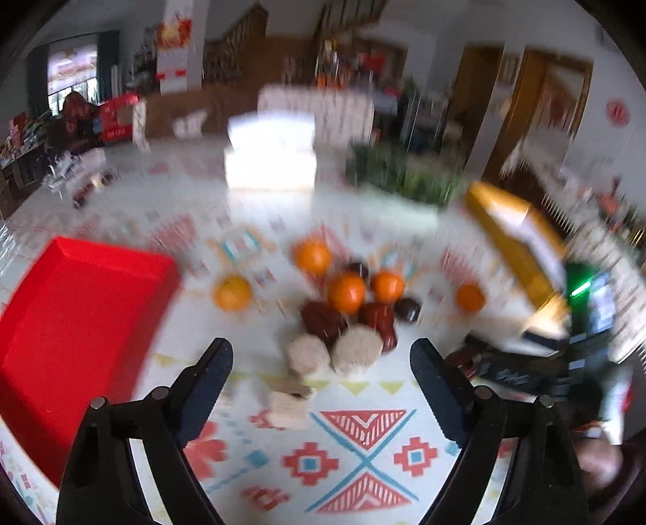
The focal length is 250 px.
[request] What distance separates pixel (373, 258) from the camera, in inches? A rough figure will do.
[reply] Maybe 11 inches.
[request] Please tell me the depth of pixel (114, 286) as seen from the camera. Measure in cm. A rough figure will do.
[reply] It's 19 centimetres away.
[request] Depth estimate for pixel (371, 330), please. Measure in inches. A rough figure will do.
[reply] Maybe 7 inches.
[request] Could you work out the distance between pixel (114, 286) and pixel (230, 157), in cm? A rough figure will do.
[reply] Straight line: 23 centimetres.
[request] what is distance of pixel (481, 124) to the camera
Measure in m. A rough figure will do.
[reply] 2.16 metres, roughly.
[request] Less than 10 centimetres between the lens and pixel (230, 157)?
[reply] No.
